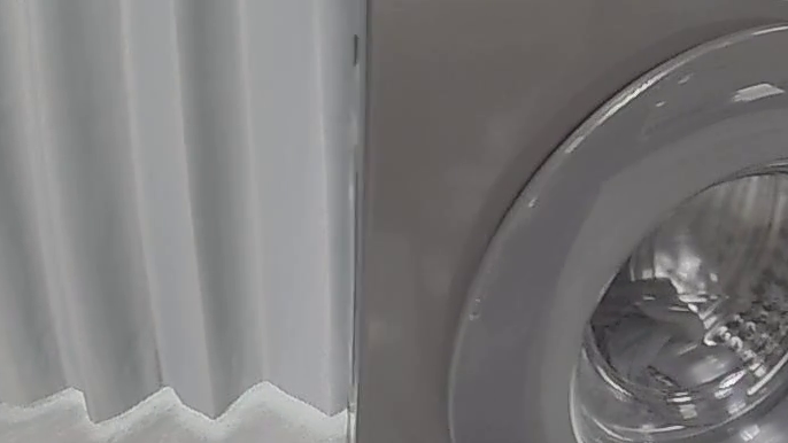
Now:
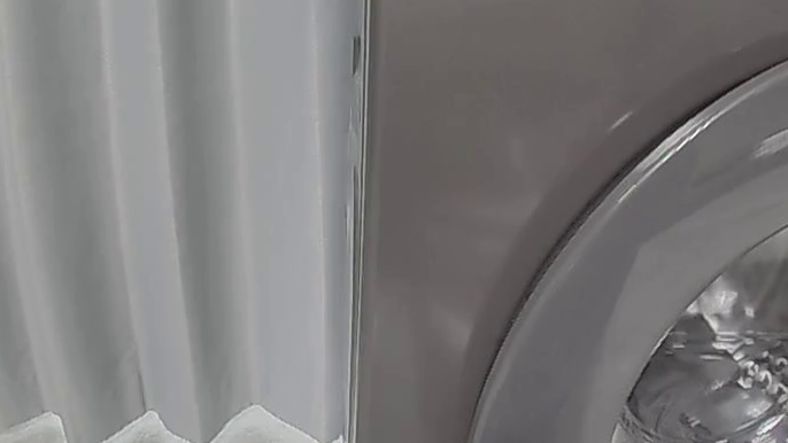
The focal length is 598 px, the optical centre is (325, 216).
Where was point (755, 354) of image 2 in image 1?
[722, 316]
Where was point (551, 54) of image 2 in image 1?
[508, 45]
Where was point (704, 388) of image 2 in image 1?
[671, 345]
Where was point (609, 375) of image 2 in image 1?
[566, 309]
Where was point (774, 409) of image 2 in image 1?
[737, 365]
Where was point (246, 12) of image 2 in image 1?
[257, 12]
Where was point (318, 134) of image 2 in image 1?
[324, 124]
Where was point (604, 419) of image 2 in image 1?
[565, 348]
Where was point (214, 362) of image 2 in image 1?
[227, 337]
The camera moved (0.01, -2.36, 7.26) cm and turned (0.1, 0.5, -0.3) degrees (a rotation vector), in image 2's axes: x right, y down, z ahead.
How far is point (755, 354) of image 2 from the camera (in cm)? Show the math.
In image 1: (722, 316)
Lens distortion: too large to triangulate
Estimated depth ≈ 50.0 cm
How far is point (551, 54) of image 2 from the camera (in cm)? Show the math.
In image 1: (508, 45)
Lens distortion: too large to triangulate
Estimated depth ≈ 25.8 cm
